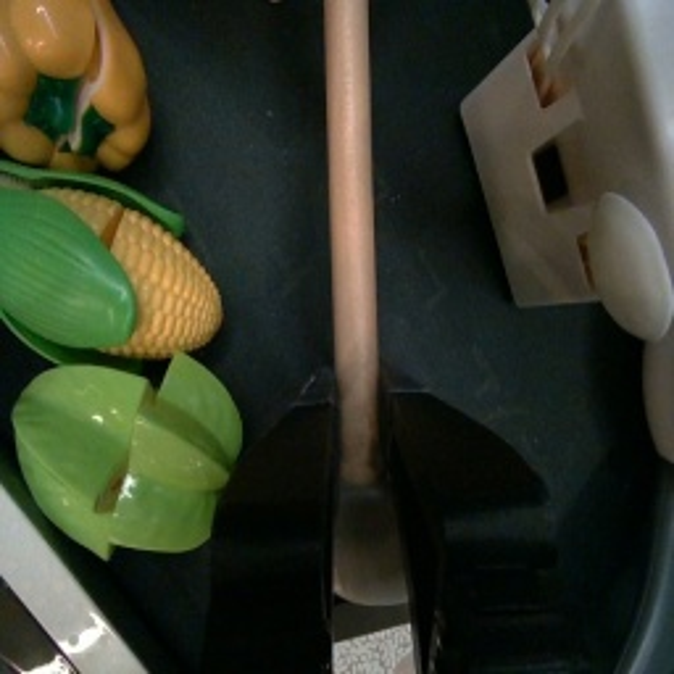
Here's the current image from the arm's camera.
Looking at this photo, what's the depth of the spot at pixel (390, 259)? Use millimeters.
167mm
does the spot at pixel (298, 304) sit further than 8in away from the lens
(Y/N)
N
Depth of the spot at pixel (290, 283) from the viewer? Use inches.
6.3in
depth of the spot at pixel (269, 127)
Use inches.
6.3in
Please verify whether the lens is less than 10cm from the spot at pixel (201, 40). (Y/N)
N
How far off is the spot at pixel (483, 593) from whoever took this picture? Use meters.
0.069m
